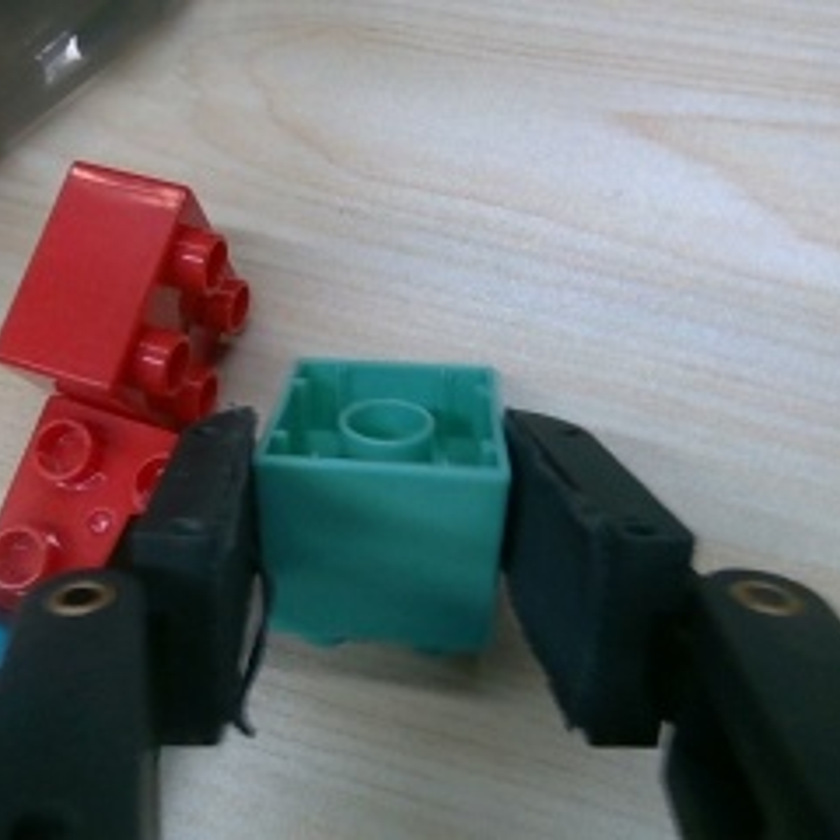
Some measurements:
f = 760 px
1. Planning a pinch grasp: is the teal toy brick seen at (379,460) narrower than the 60 millimetres finger gap?
yep
2. Depth reading at the teal toy brick seen at (379,460)?
91 millimetres
